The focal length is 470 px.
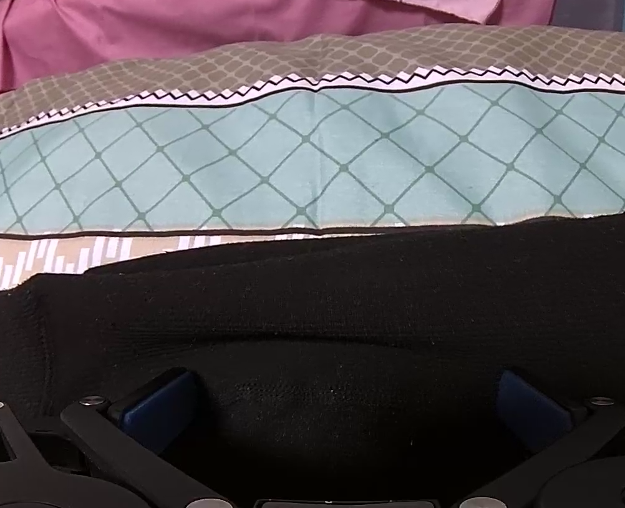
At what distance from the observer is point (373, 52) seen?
24.0 cm

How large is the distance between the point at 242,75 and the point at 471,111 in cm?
12.6

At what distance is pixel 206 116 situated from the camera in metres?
0.227

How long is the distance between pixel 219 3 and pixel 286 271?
0.591 metres

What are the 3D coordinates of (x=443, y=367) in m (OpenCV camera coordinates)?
(0.038, 0.033, 0.130)

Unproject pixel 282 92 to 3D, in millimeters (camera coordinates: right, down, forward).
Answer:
(-16, -81, 225)

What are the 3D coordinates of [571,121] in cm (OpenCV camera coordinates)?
(12.3, -6.5, 19.3)

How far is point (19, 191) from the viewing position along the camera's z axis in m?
0.210

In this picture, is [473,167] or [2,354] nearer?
[2,354]

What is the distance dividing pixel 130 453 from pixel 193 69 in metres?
0.234

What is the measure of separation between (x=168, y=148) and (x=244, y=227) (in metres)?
0.065

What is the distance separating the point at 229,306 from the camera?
14.4 cm

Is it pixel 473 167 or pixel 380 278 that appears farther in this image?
pixel 473 167

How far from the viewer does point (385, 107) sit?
20.9cm

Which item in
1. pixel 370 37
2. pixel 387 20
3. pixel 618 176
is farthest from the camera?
pixel 387 20

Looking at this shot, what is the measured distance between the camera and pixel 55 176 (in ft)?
0.695

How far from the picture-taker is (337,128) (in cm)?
20.4

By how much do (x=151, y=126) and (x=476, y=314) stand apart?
18.0cm

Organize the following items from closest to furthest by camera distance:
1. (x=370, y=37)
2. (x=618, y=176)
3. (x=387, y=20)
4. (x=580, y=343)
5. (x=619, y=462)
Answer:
1. (x=619, y=462)
2. (x=580, y=343)
3. (x=618, y=176)
4. (x=370, y=37)
5. (x=387, y=20)

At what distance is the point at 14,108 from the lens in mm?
273

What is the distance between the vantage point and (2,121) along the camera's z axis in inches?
10.44

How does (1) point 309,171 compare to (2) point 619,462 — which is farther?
(1) point 309,171

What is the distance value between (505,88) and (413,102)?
4.8 cm
